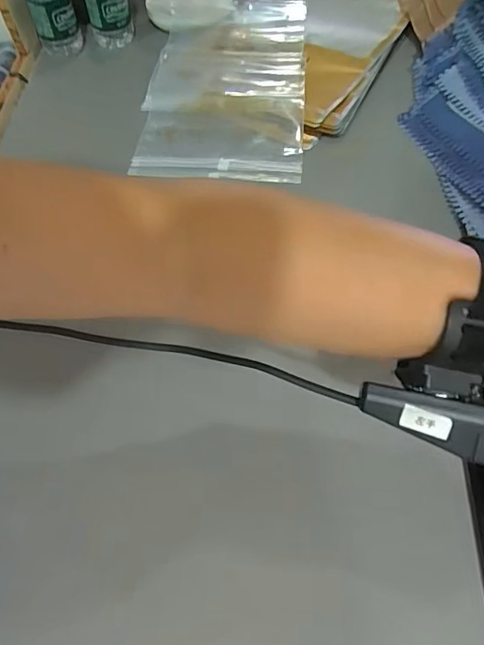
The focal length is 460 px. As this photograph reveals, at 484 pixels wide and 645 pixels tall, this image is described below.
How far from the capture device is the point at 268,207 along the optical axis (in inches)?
8.09

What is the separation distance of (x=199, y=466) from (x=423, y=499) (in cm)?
16.1

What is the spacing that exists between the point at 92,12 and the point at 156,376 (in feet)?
1.858

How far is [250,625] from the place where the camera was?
1.017 feet

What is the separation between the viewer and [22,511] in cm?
34.5

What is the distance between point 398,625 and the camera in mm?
308

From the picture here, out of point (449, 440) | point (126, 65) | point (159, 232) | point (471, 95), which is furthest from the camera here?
point (126, 65)

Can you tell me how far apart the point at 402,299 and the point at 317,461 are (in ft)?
0.599

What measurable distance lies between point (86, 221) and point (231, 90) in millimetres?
449

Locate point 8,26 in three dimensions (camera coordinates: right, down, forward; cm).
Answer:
(-33.1, -42.1, 62.1)

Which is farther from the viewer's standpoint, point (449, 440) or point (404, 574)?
point (404, 574)

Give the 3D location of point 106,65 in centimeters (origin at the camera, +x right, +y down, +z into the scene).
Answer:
(-19.7, -37.3, 64.2)

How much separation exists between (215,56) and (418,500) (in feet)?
1.886

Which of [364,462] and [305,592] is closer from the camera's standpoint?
[305,592]

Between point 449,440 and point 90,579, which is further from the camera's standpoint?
point 90,579

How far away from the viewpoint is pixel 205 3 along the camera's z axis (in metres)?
0.661

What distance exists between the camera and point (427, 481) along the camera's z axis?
0.346 metres

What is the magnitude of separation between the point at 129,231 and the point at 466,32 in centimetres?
55.0

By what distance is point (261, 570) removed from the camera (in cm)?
32.2

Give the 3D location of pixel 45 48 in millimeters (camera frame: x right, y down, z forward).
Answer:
(-289, -403, 646)

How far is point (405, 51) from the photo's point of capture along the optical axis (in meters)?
0.624

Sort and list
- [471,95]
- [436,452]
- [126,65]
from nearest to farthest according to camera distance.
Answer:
[436,452], [471,95], [126,65]

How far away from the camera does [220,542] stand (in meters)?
0.331
